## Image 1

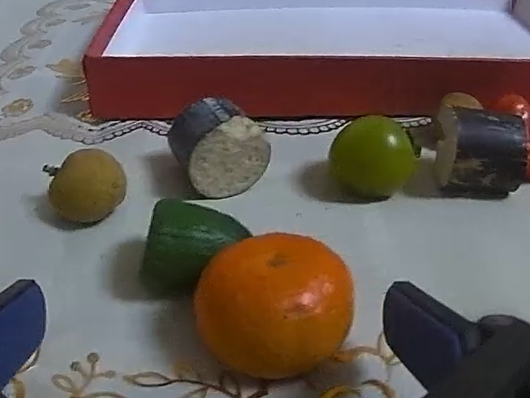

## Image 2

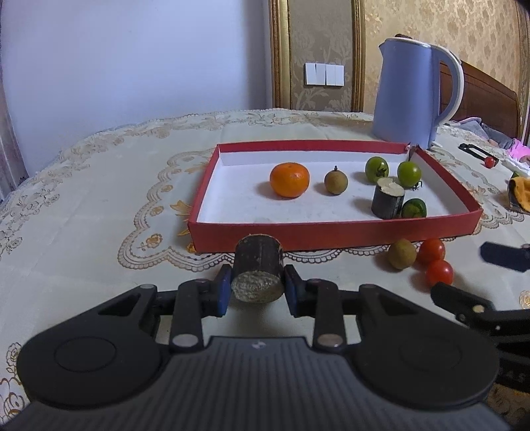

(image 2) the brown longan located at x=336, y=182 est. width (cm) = 2.9
